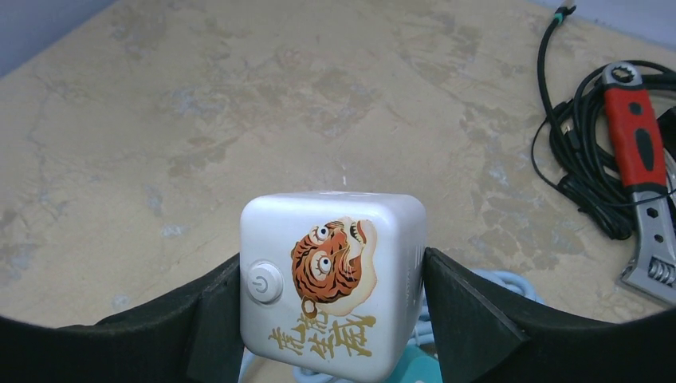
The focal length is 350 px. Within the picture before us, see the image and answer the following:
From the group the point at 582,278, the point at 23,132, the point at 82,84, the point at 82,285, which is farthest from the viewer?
the point at 82,84

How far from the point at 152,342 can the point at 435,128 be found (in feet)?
1.028

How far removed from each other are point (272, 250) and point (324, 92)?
28.4 centimetres

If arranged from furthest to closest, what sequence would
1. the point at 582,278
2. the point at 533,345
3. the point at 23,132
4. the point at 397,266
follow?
the point at 23,132 → the point at 582,278 → the point at 397,266 → the point at 533,345

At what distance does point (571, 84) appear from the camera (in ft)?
1.151

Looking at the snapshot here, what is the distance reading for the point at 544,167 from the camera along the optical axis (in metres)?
0.310

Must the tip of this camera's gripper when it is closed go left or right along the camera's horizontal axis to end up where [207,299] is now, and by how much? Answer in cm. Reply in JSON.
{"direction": "left", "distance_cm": 3.4}

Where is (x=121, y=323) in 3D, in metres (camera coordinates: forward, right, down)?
(0.067, -0.044, 0.025)

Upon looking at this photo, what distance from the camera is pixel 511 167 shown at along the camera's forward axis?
1.024 feet

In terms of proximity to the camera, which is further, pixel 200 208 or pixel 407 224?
pixel 200 208

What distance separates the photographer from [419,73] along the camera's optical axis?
1.213ft

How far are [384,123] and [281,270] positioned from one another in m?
0.259

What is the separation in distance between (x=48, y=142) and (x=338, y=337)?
414 millimetres

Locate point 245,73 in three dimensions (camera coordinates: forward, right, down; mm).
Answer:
(386, -110, -138)

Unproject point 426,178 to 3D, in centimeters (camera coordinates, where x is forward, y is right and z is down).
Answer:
(31.3, 7.4, -1.6)

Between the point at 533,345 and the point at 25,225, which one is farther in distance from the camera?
the point at 25,225

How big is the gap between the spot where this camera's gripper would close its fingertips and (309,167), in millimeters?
188

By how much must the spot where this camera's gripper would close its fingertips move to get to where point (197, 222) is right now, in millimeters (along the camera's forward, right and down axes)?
(160, -129, -3)

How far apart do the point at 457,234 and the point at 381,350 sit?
0.205 meters

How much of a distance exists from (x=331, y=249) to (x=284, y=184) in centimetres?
22.3

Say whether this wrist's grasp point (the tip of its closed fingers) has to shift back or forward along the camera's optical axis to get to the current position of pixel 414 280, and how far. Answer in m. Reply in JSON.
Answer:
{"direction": "back", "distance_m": 0.030}

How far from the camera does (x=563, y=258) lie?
27.3cm

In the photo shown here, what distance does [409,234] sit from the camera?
0.109m

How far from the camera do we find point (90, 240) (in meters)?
0.307

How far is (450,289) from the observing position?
4.26 inches

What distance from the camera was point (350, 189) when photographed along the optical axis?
0.312 meters

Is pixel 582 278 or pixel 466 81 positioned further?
pixel 466 81
